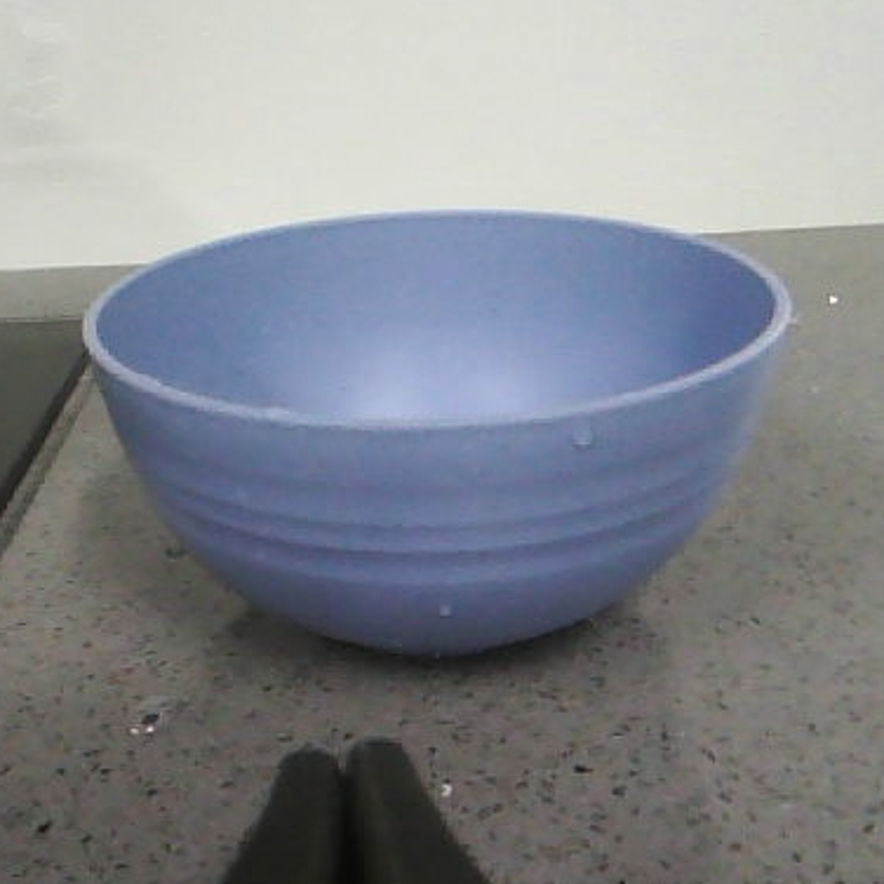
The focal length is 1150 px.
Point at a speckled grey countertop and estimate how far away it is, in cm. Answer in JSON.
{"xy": [769, 777], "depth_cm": 21.8}
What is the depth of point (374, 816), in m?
0.096
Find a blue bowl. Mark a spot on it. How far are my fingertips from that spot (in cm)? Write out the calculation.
Where the fingertips would meet: pixel (361, 831), depth ≈ 11.7 cm
Blue bowl: pixel (433, 426), depth ≈ 18.6 cm
Ahead = object depth − fingertip depth = 18.6 − 11.7 = 6.9 cm
Right of the fingertips ≈ 1.2 cm
Down from the fingertips ≈ -4.7 cm
Total distance = √(ahead² + right² + down²) = √(6.9² + 1.2² + (-4.7)²) = 8.4 cm
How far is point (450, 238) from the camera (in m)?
0.308
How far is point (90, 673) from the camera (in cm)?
25.9
